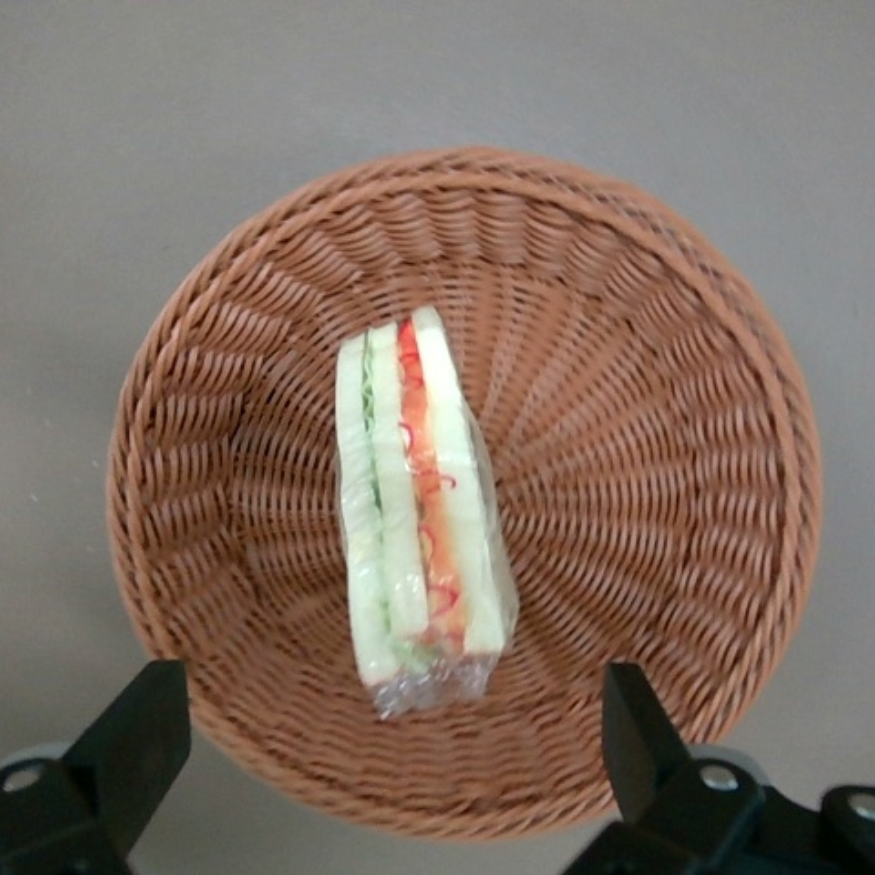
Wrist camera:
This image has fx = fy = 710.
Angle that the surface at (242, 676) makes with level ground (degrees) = 57 degrees
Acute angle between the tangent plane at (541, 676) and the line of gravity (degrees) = 87 degrees
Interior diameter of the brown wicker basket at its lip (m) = 0.273 metres
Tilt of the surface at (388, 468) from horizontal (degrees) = 46 degrees
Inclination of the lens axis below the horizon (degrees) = 81 degrees
